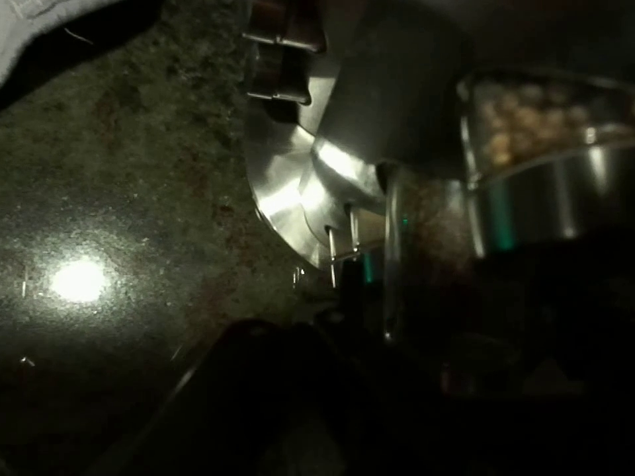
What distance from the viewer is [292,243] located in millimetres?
294

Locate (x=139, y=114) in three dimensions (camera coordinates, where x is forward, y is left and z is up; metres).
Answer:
(0.318, 0.112, 0.078)

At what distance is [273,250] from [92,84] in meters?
0.15

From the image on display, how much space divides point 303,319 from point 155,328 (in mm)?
90

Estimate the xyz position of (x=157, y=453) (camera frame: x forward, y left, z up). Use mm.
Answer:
(83, 26, -36)

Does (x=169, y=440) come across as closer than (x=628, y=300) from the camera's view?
Yes

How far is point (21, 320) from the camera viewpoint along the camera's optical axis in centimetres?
29.5

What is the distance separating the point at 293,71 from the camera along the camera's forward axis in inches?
9.84

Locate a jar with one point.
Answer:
(567,149)

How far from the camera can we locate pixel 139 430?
0.29m

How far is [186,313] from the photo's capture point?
0.31 m

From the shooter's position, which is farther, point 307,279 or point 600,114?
point 307,279

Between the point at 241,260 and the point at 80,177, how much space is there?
10.8 cm

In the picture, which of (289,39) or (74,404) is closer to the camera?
(289,39)

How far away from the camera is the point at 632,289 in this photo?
13.47 inches

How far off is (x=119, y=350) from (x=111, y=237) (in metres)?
0.07

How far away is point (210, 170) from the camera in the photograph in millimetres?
319

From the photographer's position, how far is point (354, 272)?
0.15 metres
